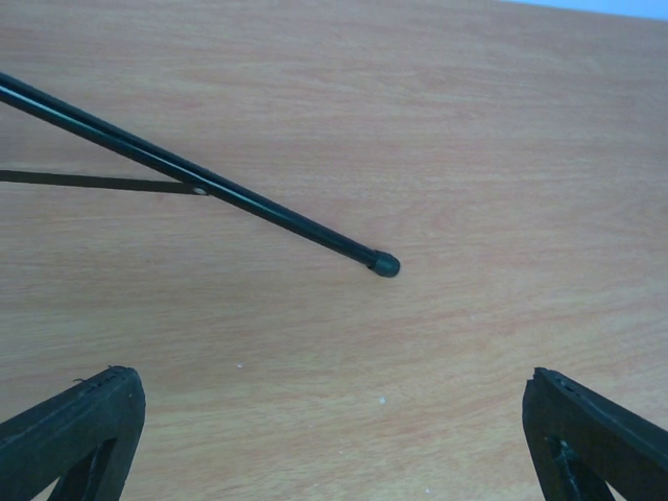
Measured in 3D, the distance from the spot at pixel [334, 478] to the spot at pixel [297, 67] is thirty-seven centimetres.
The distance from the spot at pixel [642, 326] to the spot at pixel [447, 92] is thirty centimetres.
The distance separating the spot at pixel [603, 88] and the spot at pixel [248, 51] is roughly forty-five centimetres.
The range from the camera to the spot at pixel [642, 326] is thirty-six centimetres.
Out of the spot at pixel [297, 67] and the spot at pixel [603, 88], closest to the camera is the spot at pixel [297, 67].
